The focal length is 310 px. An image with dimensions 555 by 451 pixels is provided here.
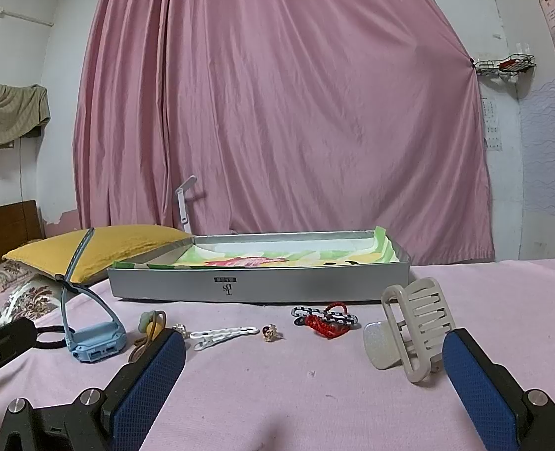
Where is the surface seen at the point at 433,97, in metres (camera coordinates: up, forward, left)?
(0.598, 1.167, -0.688)

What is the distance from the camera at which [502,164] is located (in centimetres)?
115.2

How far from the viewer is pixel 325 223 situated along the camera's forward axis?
4.721 ft

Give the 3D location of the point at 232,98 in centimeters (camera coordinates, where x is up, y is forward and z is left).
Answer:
(65.1, 146.0, 24.0)

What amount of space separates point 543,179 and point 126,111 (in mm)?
2247

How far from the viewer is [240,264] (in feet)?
1.45

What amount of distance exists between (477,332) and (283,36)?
5.077 feet

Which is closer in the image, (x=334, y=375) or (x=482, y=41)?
(x=334, y=375)

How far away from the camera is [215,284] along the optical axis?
295 millimetres

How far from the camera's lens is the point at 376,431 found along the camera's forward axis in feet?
0.39

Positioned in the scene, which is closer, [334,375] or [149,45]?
[334,375]

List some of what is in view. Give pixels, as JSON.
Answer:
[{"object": "small ring", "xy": [270, 332]}]

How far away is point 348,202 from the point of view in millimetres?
1389

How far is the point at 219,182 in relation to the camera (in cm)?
155.7

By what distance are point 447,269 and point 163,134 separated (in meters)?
1.56

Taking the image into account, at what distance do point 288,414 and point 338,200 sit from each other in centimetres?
131.0

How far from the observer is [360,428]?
0.407ft

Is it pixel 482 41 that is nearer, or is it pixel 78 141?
pixel 482 41
